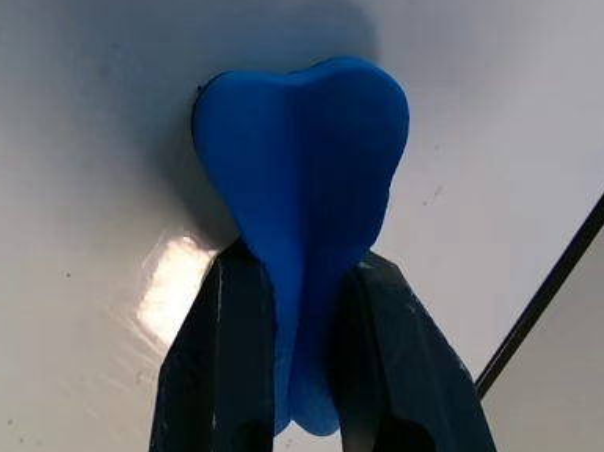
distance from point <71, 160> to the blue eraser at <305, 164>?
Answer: 4.2 cm
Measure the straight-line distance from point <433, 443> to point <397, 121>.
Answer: 5.0 cm
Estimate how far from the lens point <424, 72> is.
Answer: 11.7 cm
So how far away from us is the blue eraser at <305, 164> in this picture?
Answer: 10.3 cm
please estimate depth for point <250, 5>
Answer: 10.4 cm
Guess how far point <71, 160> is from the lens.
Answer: 10.8 cm
